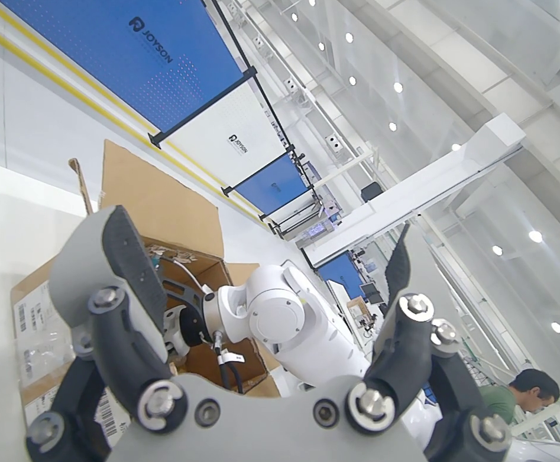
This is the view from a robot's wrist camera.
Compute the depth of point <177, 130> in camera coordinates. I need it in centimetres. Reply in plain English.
The depth of point <177, 130> is 250.8 cm.

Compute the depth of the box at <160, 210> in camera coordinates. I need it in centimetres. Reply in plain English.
The depth of the box at <160, 210> is 42.7 cm.

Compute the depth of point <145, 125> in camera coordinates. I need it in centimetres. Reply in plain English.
The depth of point <145, 125> is 234.2 cm.

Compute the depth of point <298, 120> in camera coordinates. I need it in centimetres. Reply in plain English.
The depth of point <298, 120> is 664.2 cm.

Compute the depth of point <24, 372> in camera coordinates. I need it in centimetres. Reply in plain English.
The depth of point <24, 372> is 29.0 cm.

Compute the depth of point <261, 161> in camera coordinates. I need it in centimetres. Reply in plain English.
The depth of point <261, 161> is 345.5 cm.

